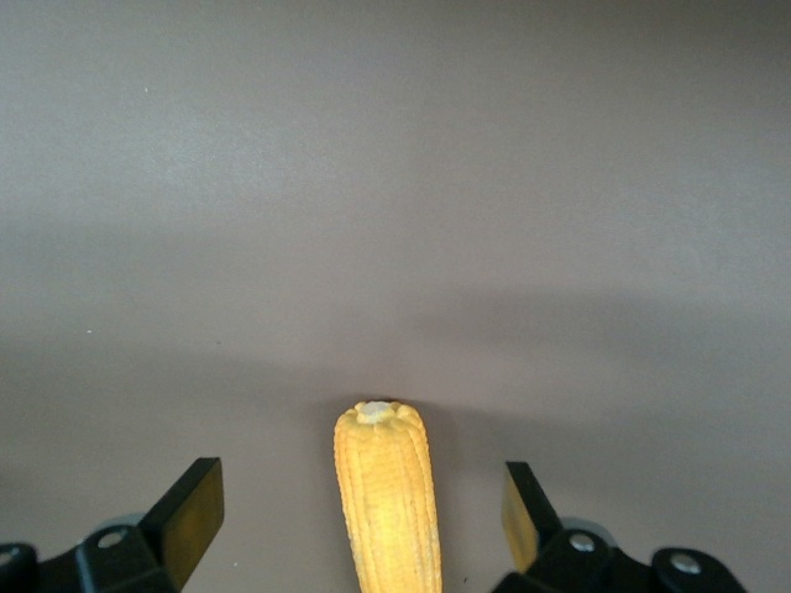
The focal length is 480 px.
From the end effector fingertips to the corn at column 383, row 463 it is 8.2 cm.
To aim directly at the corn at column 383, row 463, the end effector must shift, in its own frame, down.
